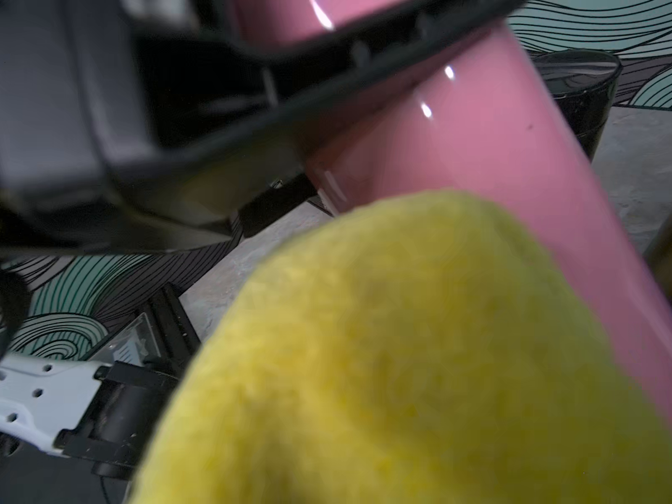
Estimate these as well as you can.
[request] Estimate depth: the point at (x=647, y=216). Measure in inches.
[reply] 13.8 inches
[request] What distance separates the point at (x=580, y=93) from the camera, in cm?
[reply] 17.7 centimetres
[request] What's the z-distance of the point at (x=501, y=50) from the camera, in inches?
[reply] 2.4 inches
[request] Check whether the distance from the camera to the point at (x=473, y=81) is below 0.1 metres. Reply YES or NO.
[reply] YES
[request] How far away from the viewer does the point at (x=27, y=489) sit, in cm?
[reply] 38.0 centimetres
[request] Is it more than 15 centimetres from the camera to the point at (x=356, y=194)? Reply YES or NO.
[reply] NO
